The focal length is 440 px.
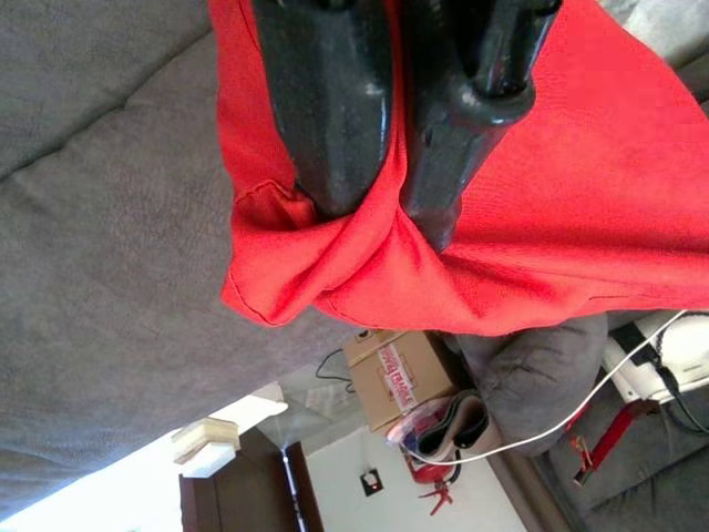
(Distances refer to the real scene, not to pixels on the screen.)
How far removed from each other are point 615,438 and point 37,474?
42.80 inches

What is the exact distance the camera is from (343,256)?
0.074 metres

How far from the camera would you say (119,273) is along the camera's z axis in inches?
11.73

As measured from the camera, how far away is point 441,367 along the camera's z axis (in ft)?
3.409

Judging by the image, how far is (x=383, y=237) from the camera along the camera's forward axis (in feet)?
0.246

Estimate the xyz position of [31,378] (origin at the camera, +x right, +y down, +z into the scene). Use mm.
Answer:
(-252, 87, 330)

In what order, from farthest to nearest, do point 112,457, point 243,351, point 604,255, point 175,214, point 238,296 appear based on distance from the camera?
point 112,457
point 243,351
point 175,214
point 604,255
point 238,296

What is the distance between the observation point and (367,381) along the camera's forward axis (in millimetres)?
1102

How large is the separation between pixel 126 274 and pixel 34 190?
8.9 centimetres

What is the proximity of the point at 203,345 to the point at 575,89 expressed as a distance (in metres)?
0.303

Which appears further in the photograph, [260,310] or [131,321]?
[131,321]

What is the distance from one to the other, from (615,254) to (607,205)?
0.058 feet

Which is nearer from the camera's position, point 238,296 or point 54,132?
point 238,296

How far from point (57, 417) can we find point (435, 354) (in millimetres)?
834

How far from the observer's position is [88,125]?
31.0 cm

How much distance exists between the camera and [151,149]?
28.2 centimetres

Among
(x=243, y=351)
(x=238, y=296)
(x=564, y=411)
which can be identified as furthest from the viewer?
(x=564, y=411)

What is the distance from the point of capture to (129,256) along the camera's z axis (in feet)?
0.965

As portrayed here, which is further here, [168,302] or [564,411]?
[564,411]

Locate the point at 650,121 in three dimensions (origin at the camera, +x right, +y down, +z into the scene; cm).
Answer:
(9.3, -4.6, 13.6)

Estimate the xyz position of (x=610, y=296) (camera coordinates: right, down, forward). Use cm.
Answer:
(7.9, 0.9, 13.4)

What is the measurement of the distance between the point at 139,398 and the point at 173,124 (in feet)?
0.742

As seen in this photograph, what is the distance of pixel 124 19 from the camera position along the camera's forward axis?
0.278m
